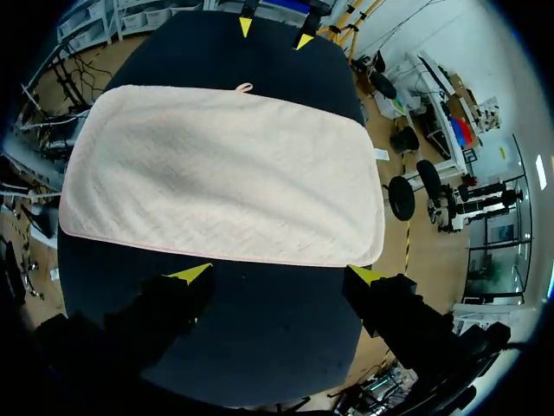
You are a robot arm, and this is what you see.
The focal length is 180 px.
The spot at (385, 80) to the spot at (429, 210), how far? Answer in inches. Approximately 61.7 inches.
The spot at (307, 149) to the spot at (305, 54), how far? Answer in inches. Approximately 13.9 inches.
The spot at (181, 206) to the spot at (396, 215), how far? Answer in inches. Approximately 44.2 inches.
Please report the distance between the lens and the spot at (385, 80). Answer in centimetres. Approximately 103.1 centimetres.
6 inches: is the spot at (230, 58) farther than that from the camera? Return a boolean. True
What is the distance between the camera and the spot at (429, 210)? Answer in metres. Approximately 1.669 metres.
